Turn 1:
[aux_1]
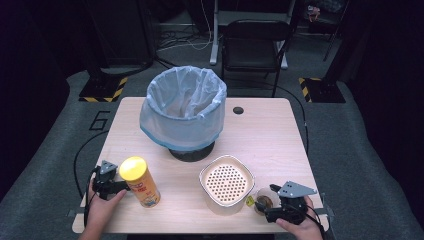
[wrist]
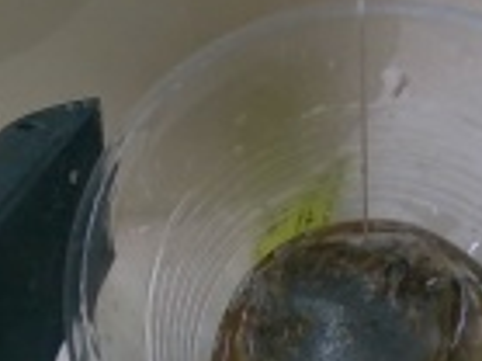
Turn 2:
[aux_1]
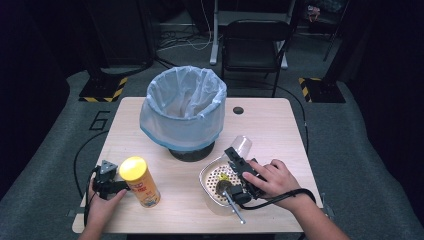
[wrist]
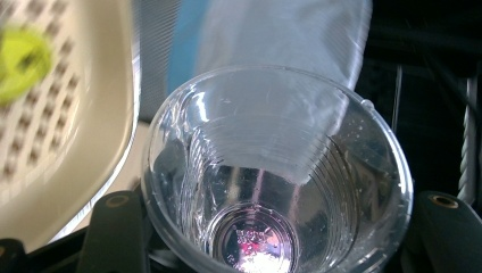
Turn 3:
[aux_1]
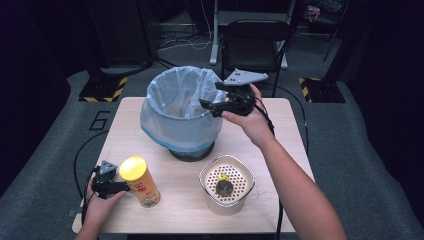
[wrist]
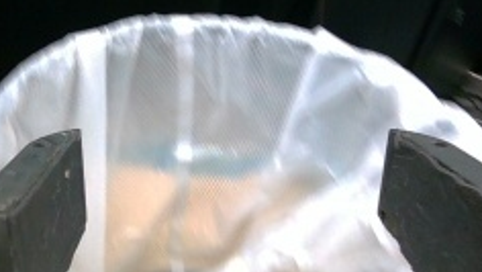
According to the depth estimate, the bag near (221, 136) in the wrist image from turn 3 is 329 mm from the camera.
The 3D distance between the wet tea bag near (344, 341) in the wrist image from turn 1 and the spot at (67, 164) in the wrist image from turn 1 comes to 56 mm.
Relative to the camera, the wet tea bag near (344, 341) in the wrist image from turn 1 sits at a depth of 121 mm.
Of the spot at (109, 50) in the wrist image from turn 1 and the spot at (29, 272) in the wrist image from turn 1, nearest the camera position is the spot at (29, 272) in the wrist image from turn 1.
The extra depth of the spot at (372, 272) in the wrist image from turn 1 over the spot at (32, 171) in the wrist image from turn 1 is 34 mm.
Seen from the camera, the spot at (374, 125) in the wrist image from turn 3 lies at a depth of 277 mm.
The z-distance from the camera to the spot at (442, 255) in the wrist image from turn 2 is 52 mm.
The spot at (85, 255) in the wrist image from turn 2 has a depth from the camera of 51 mm.
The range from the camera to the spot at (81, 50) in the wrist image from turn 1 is 133 mm.
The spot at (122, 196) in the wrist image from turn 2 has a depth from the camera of 72 mm.
